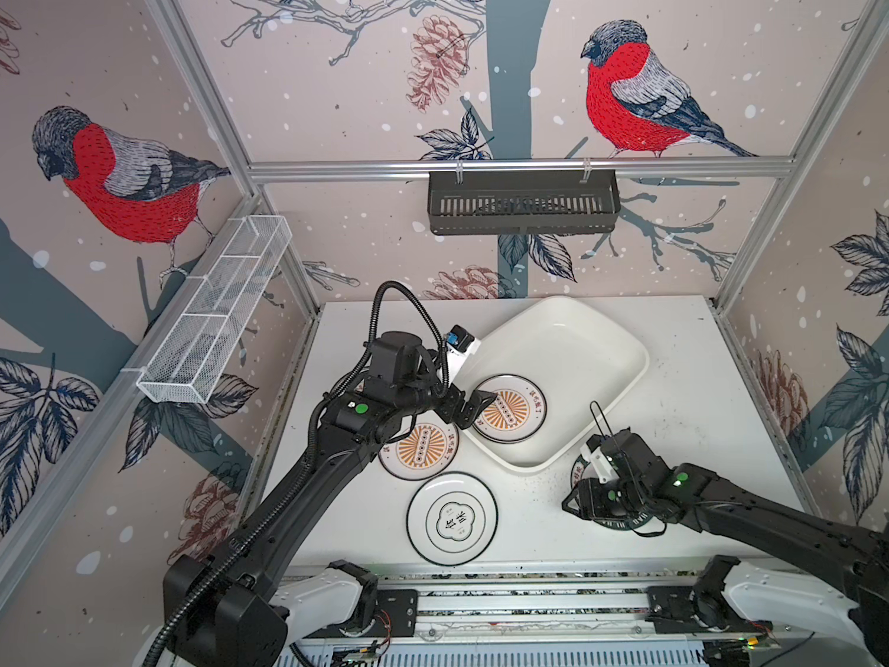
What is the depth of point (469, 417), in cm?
67.4
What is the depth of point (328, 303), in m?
1.25
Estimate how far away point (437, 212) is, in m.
0.94
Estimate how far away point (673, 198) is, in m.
1.03
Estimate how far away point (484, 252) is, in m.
1.15
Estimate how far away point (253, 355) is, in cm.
100.5
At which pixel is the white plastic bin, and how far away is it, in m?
(584, 363), 1.069 m
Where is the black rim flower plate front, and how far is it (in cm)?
(452, 519), 85.0 cm
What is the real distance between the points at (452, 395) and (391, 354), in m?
0.14
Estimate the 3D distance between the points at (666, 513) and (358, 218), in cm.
92.6
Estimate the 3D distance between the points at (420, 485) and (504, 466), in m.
0.18
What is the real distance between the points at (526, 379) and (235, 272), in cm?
66.6
